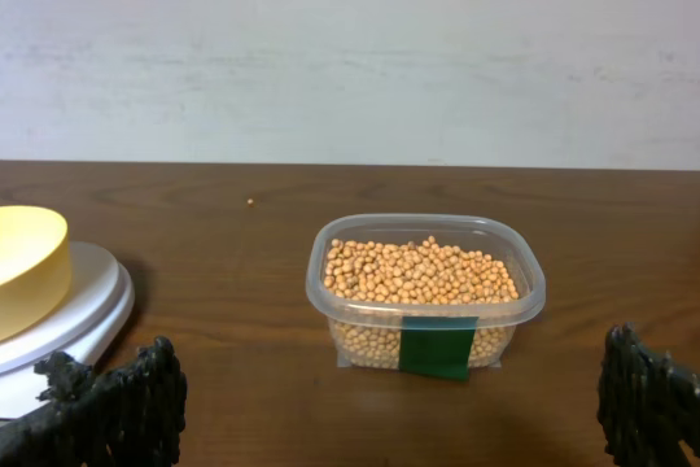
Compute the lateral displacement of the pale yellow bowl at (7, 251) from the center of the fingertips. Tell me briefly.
Roughly 28.8 centimeters left.
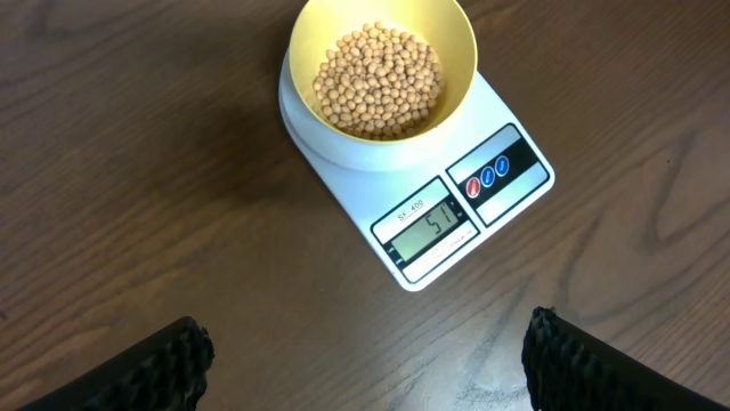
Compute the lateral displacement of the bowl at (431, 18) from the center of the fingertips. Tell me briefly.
Roughly 4.6 centimeters right.
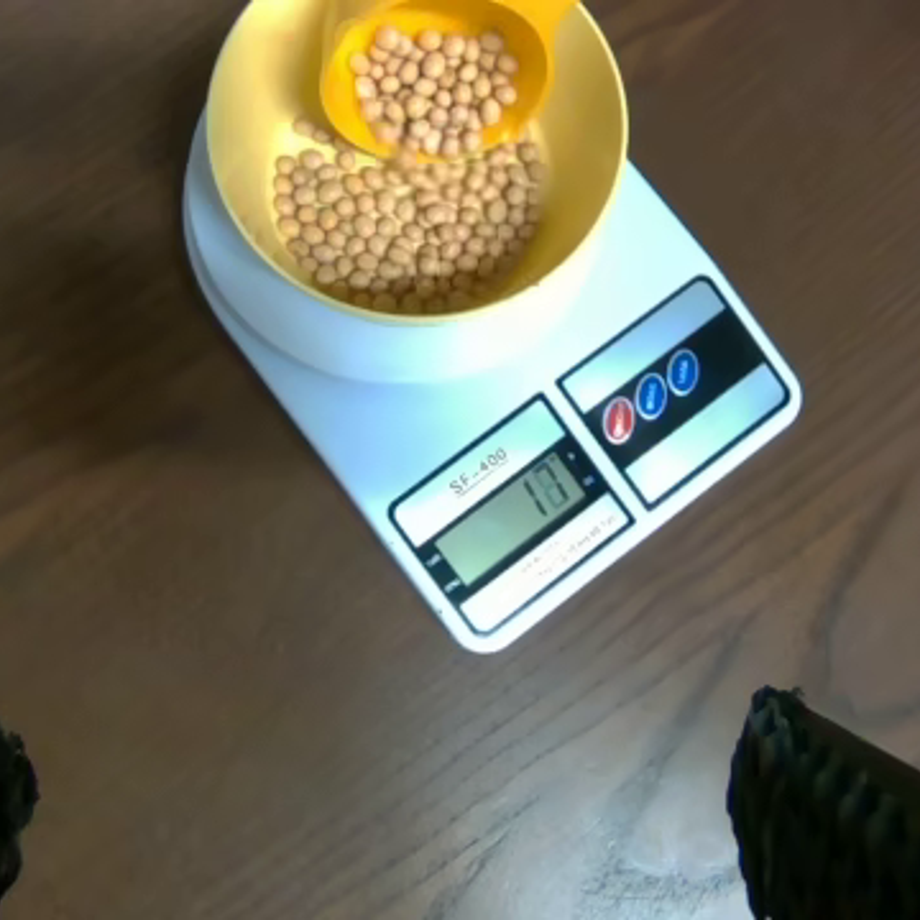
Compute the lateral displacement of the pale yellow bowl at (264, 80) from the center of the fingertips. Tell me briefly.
Roughly 3.5 centimeters left.
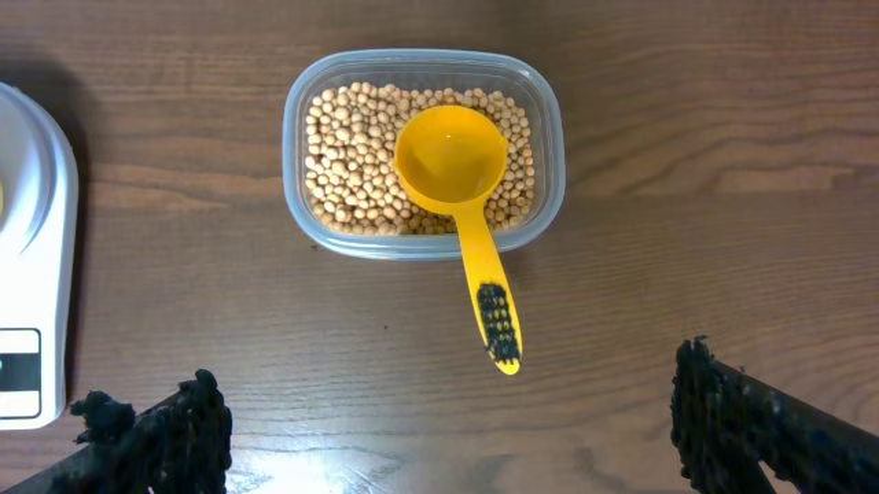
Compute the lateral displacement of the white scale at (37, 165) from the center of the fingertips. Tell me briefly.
Roughly 24.1 centimeters left.
